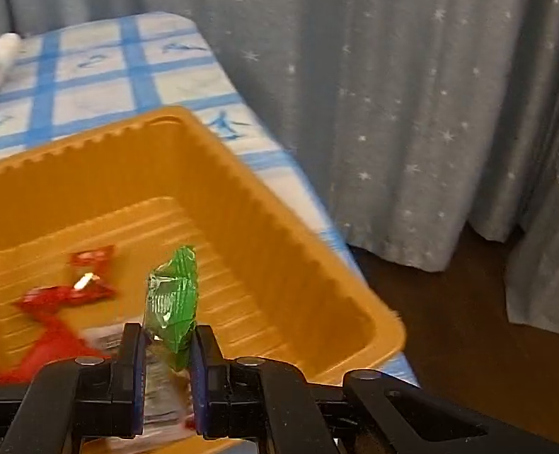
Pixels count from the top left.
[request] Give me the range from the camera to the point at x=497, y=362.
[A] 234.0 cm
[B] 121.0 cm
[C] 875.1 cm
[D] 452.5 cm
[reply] B
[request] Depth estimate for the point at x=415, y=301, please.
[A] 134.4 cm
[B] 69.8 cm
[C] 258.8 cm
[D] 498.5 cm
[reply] A
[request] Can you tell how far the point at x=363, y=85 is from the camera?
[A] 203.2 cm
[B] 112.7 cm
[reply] B
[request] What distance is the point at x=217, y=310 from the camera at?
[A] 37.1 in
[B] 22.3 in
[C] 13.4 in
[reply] C
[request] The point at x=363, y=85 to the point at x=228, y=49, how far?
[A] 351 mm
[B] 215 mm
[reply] A
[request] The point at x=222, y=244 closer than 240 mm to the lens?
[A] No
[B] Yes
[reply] A
